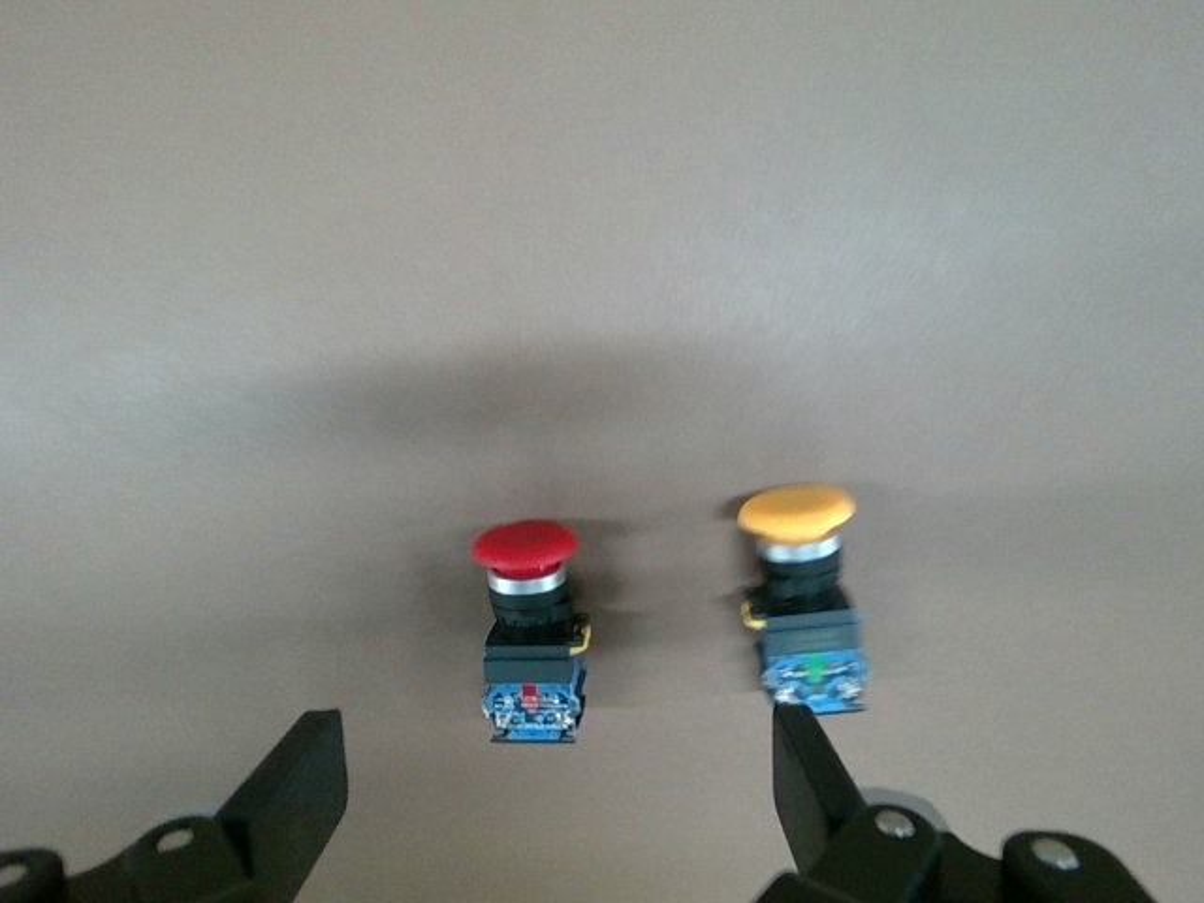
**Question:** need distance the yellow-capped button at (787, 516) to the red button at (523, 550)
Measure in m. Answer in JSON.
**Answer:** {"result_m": 0.091}

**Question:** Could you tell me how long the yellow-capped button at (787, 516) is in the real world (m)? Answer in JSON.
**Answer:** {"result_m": 0.037}

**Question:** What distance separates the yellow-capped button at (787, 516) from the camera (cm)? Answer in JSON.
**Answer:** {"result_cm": 24.5}

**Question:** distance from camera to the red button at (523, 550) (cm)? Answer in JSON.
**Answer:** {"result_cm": 25.6}

